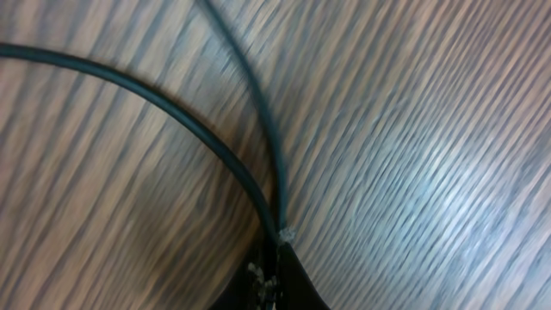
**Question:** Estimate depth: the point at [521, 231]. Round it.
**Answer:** 10 centimetres

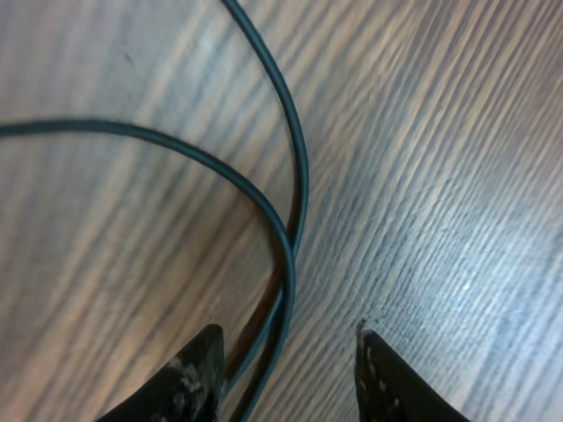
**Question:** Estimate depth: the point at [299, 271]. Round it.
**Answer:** 15 centimetres

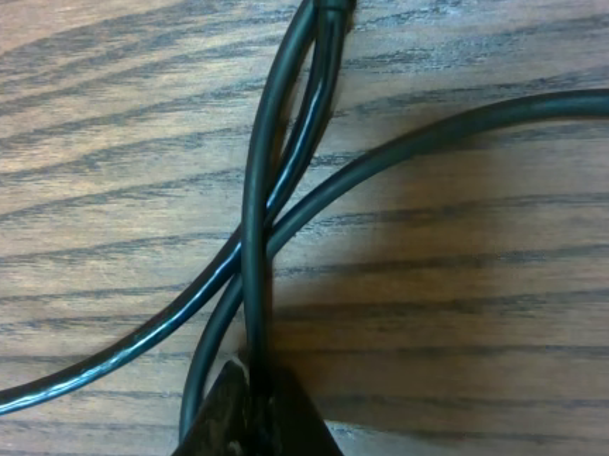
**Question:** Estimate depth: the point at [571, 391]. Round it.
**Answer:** 9 centimetres

